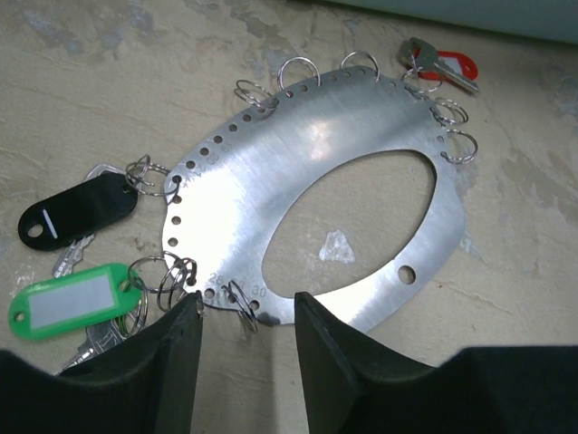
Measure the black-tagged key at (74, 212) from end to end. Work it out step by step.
Physical span ≈ 4.6 cm
Endpoints: (21, 239), (129, 185)
Span in the image = √((129 − 21)² + (239 − 185)²) = 121 px
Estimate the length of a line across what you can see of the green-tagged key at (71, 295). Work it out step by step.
Physical span ≈ 2.0 cm
Endpoints: (66, 276), (80, 327)
Span in the image = √((80 − 66)² + (327 − 276)²) = 53 px
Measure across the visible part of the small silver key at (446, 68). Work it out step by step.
Physical span ≈ 5.0 cm
Endpoints: (402, 46), (474, 82)
Span in the image = √((474 − 402)² + (82 − 46)²) = 80 px
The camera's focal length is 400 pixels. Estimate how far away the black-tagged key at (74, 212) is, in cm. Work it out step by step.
Distance from the camera = focal length × physical span ÷ span in the image = 400 × 4.6 ÷ 121 = 15.2 cm
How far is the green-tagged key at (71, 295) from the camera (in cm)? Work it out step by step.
Distance from the camera = focal length × physical span ÷ span in the image = 400 × 2.0 ÷ 53 = 15.1 cm
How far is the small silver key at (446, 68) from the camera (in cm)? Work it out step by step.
Distance from the camera = focal length × physical span ÷ span in the image = 400 × 5.0 ÷ 80 = 25.0 cm
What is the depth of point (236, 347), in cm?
15.9
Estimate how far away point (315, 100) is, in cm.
21.1
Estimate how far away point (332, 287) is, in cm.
17.7
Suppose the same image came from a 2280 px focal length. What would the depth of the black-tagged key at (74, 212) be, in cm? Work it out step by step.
Distance from the camera = focal length × physical span ÷ span in the image = 2280 × 4.6 ÷ 121 = 86.7 cm
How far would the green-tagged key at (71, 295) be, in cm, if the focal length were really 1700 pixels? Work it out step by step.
Distance from the camera = focal length × physical span ÷ span in the image = 1700 × 2.0 ÷ 53 = 64.2 cm
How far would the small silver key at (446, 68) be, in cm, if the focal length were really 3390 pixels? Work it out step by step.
Distance from the camera = focal length × physical span ÷ span in the image = 3390 × 5.0 ÷ 80 = 211.9 cm
